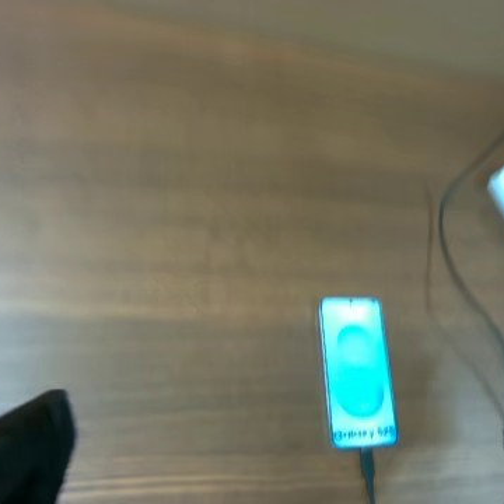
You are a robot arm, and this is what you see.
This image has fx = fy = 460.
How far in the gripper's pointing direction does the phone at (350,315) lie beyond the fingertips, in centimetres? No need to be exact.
33
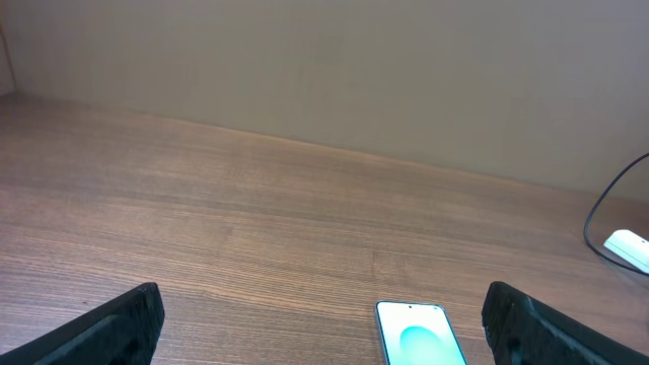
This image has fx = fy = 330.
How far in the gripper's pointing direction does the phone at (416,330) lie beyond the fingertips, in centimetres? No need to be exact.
14
